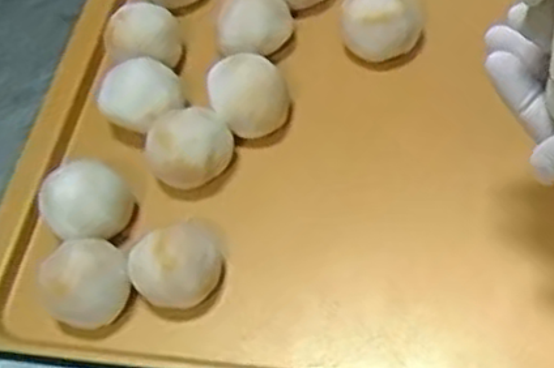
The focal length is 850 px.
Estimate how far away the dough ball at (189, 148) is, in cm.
43.7
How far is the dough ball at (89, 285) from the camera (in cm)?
40.0
